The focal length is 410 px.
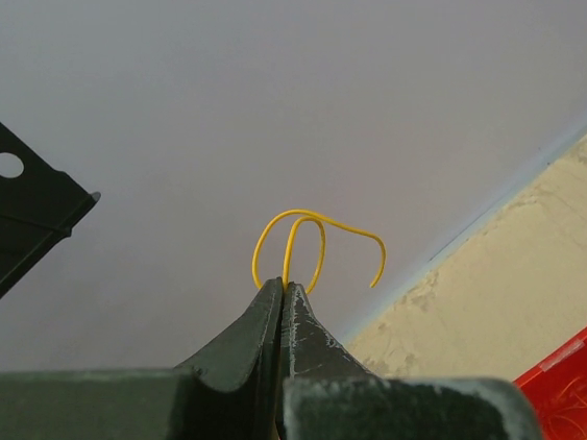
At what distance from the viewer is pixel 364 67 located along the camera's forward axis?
568 millimetres

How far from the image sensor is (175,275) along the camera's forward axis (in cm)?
58.8

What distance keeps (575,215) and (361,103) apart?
345mm

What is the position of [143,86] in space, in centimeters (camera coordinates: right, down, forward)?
(-18.4, -16.4, 50.4)

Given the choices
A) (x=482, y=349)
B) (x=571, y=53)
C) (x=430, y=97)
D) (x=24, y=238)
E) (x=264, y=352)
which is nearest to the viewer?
(x=264, y=352)

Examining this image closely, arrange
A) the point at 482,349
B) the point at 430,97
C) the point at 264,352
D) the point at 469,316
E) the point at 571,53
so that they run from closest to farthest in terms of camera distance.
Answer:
the point at 264,352, the point at 482,349, the point at 469,316, the point at 430,97, the point at 571,53

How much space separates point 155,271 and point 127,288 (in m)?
0.045

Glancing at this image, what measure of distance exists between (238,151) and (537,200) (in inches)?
18.46

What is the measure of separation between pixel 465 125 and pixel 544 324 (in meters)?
0.321

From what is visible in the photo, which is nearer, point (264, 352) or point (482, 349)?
point (264, 352)

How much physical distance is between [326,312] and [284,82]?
14.36 inches

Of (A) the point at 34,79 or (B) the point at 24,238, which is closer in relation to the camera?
(B) the point at 24,238

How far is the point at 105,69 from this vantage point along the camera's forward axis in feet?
1.599

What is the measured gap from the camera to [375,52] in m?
0.566

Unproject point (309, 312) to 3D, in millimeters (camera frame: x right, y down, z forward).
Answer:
(4, 25, 111)

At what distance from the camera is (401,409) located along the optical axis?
3.2 centimetres

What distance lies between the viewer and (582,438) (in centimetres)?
35.9

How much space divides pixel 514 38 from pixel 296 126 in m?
0.373

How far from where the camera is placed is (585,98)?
0.684m

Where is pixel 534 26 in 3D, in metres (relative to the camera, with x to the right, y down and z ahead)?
(0.376, -0.302, 0.618)

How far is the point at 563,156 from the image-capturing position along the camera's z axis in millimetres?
659

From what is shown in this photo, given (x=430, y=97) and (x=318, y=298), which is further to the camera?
(x=318, y=298)

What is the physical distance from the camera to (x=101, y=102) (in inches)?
19.59
